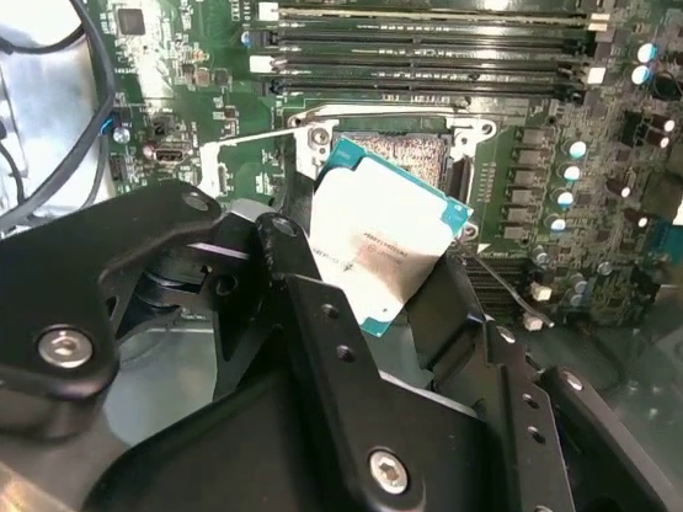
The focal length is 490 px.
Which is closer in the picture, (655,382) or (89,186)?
(655,382)

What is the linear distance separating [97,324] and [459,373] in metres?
0.08

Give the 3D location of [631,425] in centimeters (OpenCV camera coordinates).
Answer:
(14.2, 8.3, 23.6)

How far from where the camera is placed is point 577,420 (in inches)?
4.07

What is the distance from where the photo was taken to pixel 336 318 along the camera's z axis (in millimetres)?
86

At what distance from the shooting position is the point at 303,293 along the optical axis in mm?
87

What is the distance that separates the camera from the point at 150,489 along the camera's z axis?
0.05 m

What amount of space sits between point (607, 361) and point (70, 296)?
0.28 meters

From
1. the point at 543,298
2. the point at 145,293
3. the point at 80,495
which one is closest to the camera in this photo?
the point at 80,495

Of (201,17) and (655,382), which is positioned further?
(655,382)

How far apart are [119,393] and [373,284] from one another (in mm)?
164

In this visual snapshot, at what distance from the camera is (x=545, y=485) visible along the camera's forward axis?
2.94 inches

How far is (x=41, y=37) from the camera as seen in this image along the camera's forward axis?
23.5 cm

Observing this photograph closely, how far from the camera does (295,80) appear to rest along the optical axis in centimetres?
23.2

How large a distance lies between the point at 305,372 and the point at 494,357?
0.05 metres

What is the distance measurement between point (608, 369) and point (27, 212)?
0.29 meters

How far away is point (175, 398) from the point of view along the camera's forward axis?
9.52 inches

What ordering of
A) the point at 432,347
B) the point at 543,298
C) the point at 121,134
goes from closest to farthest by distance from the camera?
the point at 432,347 < the point at 121,134 < the point at 543,298

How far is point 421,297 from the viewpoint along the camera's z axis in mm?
149

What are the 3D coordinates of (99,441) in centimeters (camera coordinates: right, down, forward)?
(-3.1, 2.4, 6.2)

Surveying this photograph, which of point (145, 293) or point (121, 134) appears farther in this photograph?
point (121, 134)

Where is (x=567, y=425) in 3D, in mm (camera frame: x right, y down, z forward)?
(49, 37, 105)
